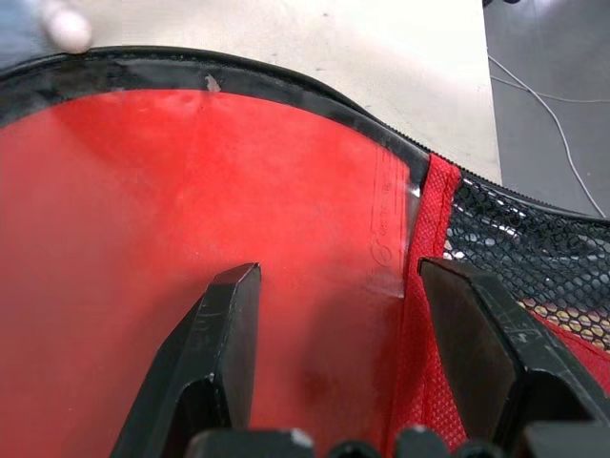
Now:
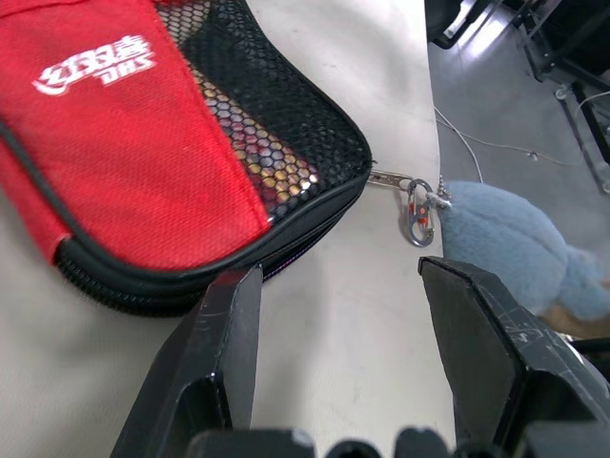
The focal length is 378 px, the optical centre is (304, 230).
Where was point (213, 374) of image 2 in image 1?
on the gripper
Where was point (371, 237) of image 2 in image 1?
hidden
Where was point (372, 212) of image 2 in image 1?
hidden
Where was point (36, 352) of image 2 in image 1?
out of view
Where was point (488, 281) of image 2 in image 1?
on the gripper
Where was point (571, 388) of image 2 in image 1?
on the gripper
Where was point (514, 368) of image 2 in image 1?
on the gripper
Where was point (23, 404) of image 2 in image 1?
out of view
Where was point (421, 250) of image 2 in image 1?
hidden
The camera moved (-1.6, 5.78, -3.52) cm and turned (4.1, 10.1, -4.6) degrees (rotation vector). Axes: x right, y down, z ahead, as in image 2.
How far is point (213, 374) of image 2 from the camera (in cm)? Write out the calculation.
Same point in image 1: it moves with the camera, so can't triangulate
Depth ≈ 6.2 cm
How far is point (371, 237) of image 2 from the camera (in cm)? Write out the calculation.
Same point in image 1: hidden, so can't triangulate
Depth ≈ 16.9 cm
